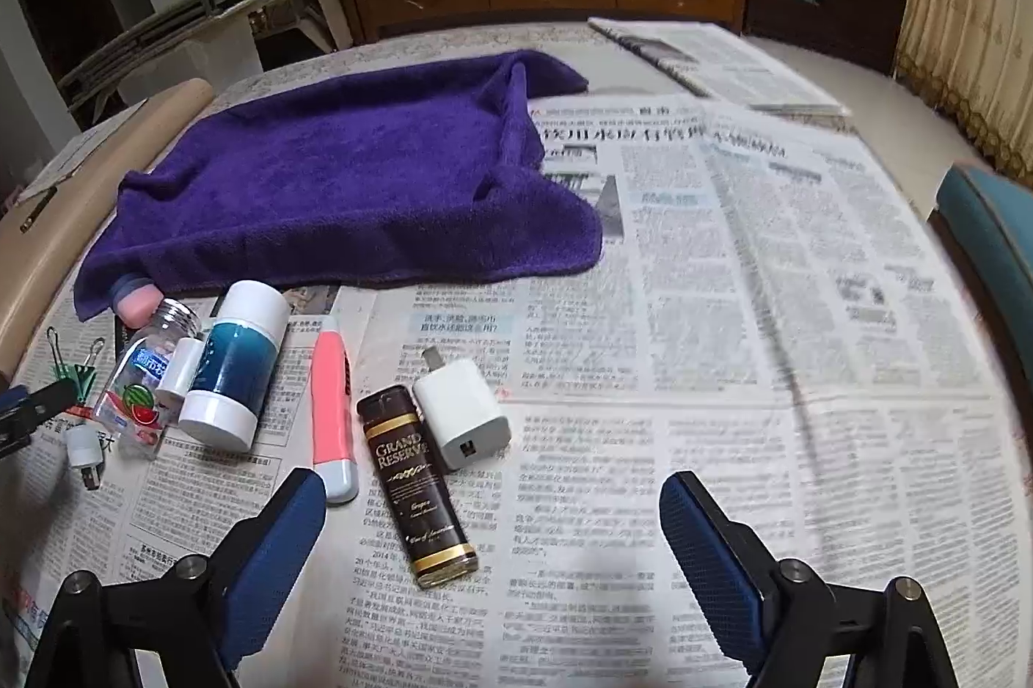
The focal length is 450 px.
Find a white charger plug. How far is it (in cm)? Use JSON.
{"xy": [469, 428], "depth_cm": 15.0}
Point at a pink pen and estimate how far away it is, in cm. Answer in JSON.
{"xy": [334, 465], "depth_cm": 16.3}
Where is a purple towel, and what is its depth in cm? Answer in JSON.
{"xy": [387, 177], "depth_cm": 27.5}
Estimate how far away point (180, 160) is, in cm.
32.0
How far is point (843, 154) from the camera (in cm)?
26.5
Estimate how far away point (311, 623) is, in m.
0.14
